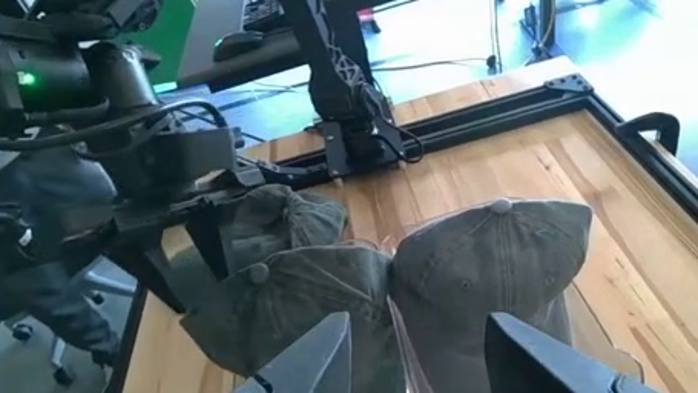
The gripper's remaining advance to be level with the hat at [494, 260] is 27.6 centimetres.
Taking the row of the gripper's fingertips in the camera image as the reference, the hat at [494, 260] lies above it.
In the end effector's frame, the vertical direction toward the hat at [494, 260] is down.
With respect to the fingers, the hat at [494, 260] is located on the right.
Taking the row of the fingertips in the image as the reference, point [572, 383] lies below it.
